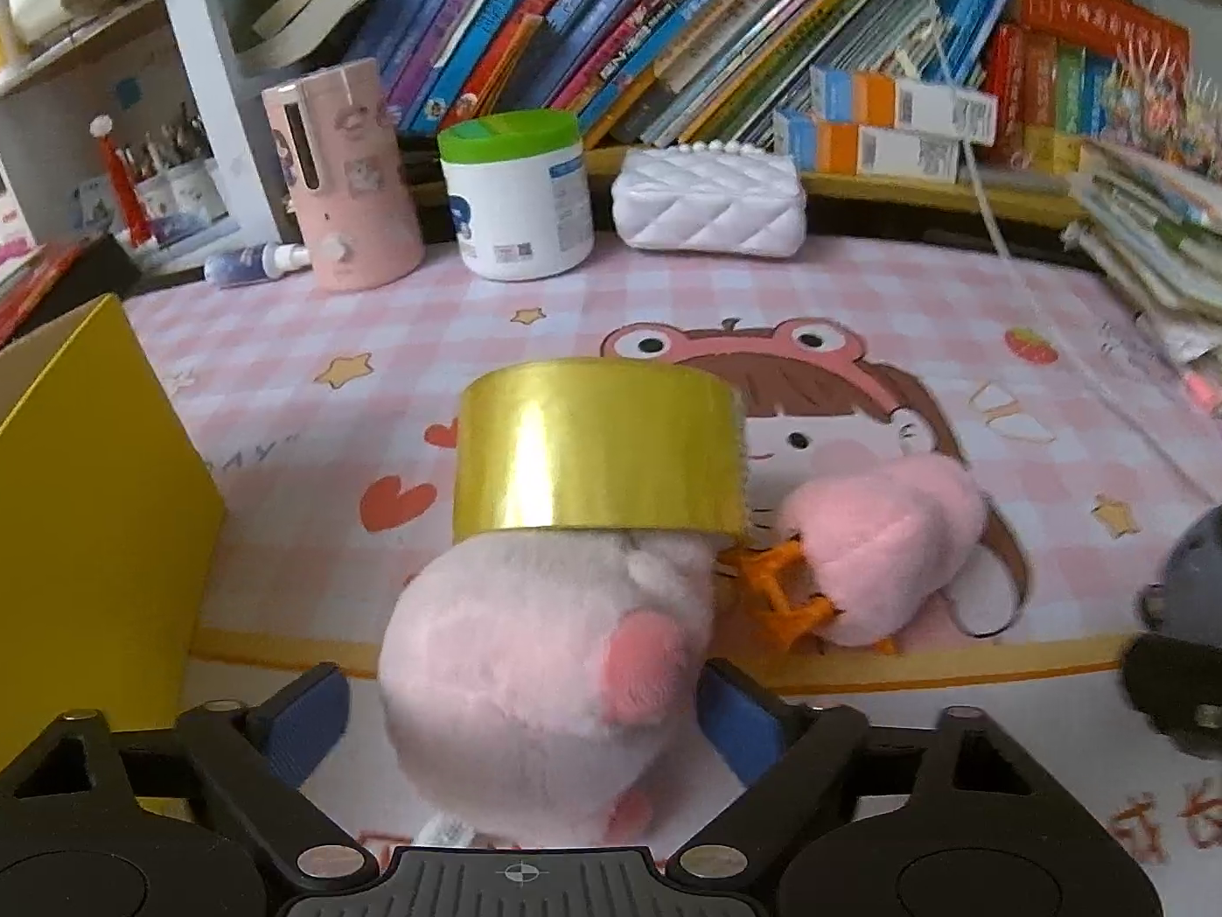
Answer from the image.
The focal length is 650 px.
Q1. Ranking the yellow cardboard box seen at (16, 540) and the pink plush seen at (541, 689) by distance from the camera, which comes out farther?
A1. the yellow cardboard box

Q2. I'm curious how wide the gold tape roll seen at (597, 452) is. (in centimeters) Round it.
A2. roughly 4 cm

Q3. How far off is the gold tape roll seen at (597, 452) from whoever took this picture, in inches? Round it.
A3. roughly 6 in

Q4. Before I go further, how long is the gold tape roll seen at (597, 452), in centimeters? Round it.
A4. roughly 8 cm

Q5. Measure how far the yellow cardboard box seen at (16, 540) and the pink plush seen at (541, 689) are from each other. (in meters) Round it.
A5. roughly 0.15 m

